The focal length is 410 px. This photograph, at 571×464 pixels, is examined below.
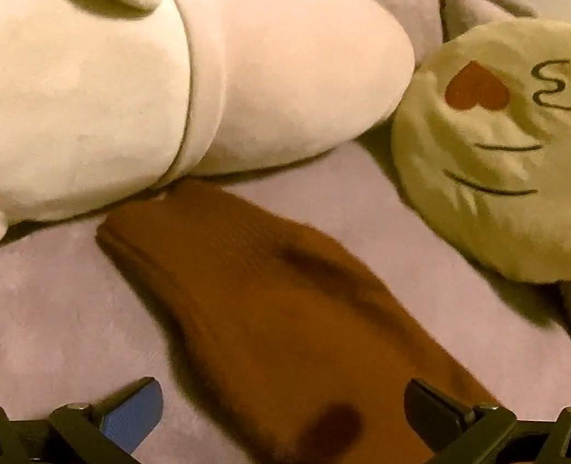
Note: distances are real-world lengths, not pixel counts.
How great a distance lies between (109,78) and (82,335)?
102 mm

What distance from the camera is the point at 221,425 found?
5.75 inches

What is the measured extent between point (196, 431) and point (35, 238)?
116 mm

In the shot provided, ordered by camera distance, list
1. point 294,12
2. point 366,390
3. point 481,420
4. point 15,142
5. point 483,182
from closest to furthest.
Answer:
point 481,420 < point 15,142 < point 366,390 < point 294,12 < point 483,182

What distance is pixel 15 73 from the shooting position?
11.3 centimetres

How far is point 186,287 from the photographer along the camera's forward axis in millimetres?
170

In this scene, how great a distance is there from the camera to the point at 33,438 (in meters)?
0.072

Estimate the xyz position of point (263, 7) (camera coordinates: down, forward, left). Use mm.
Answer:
(-125, 202, 12)

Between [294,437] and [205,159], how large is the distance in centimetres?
15.0

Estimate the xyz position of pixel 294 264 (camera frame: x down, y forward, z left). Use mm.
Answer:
(16, 201, -4)

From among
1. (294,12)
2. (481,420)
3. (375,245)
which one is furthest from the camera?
(375,245)

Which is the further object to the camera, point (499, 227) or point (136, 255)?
point (499, 227)

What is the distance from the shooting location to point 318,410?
15.8 cm

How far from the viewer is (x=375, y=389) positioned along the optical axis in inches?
6.68

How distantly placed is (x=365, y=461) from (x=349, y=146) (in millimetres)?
303

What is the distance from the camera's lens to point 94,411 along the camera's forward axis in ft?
0.296

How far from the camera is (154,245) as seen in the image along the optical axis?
0.591 ft

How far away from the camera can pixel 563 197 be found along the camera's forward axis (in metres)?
0.277

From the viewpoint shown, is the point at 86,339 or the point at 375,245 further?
the point at 375,245

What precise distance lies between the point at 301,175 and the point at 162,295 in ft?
0.555

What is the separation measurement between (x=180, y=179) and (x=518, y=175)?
0.264 meters

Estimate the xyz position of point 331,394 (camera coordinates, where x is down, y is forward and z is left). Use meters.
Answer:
(0.069, 0.164, -0.020)
